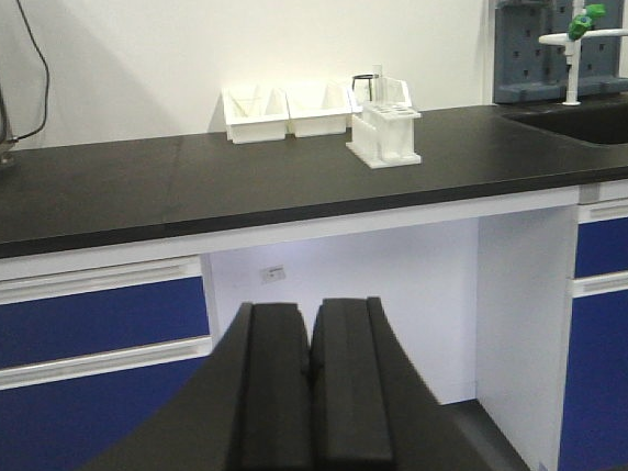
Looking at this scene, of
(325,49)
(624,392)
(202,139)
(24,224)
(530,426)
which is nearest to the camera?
(24,224)

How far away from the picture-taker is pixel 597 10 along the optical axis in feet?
4.60

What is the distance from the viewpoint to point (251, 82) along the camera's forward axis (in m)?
1.48

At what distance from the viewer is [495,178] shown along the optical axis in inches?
35.71

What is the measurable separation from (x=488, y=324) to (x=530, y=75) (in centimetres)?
75.4

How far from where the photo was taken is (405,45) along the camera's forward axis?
1.52m

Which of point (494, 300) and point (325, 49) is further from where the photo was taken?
point (325, 49)

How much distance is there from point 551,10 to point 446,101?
376mm

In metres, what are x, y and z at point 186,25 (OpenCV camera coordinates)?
(-0.335, -0.550, 1.394)

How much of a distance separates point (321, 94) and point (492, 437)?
1.01m

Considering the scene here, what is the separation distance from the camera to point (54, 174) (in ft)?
3.78

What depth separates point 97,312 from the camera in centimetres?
85.9

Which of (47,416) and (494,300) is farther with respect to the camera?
(494,300)

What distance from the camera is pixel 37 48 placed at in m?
1.34

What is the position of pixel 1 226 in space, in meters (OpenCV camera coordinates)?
(-0.489, -0.014, 0.848)

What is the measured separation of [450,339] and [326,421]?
56.35 inches

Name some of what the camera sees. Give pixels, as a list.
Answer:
- slender clear test tube (378, 83)

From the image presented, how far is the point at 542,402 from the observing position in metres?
1.18
